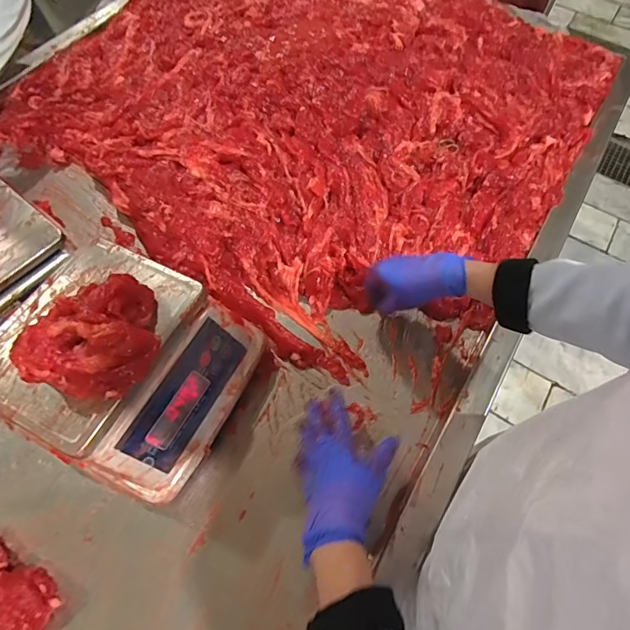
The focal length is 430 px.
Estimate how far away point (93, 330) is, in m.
0.40
